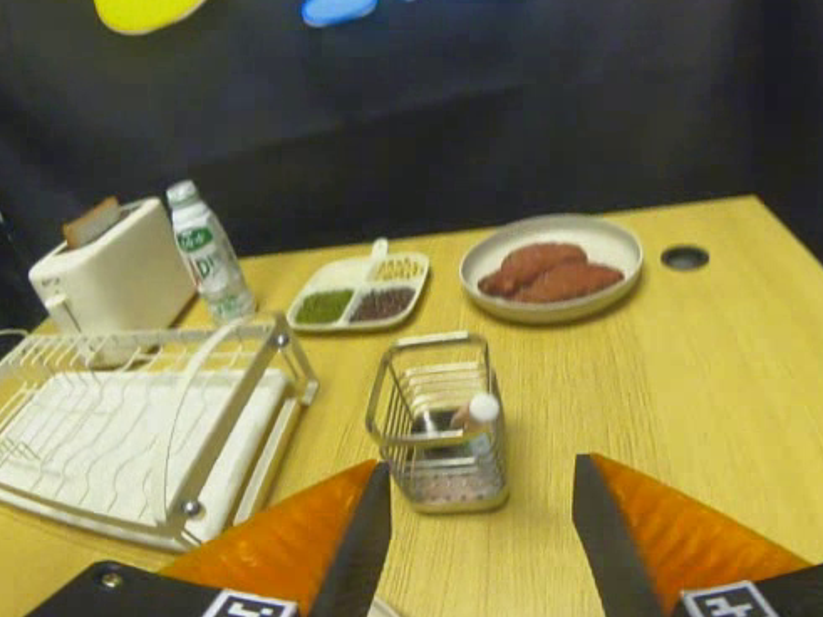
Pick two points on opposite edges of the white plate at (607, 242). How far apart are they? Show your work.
Real size ~ 19.8 cm
Opposite edges: (460, 269), (641, 269)
Size in pixels = 641 - 460 = 181 px
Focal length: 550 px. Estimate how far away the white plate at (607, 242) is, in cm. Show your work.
Depth = focal length * real size / size in pixels = 550 * 19.8 / 181 = 60.2 cm
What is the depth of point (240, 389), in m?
0.361
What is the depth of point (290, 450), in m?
0.397
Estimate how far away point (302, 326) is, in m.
0.559
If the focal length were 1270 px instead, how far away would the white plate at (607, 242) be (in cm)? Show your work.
Depth = focal length * real size / size in pixels = 1270 * 19.8 / 181 = 138.9 cm
